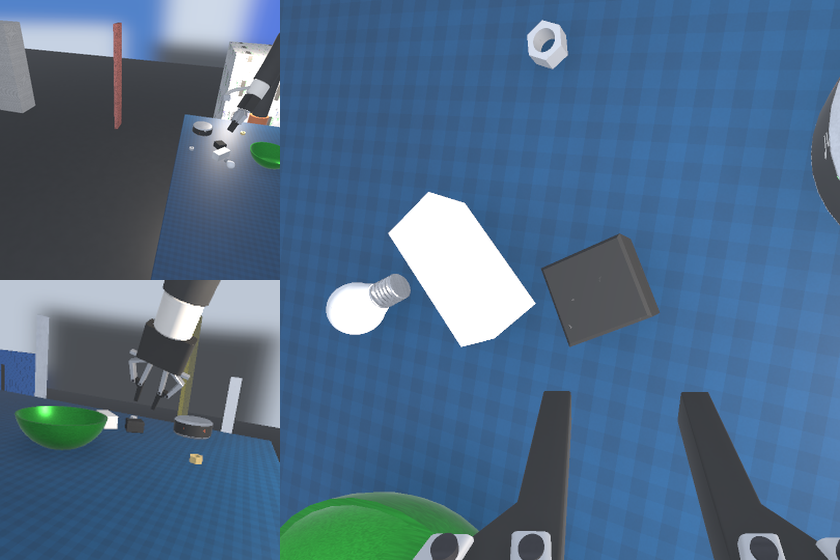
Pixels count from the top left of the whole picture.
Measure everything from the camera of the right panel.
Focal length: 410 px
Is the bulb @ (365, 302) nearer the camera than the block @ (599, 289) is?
no

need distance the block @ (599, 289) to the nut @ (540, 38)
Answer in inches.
Around 4.8 inches, point to point.

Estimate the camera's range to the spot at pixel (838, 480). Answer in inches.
The camera is 5.8 inches from the spot at pixel (838, 480).

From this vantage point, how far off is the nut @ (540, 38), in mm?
189 millimetres, roughly.

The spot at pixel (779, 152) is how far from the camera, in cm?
The camera is 15.5 centimetres from the spot at pixel (779, 152).

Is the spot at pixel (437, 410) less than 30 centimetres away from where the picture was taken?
yes

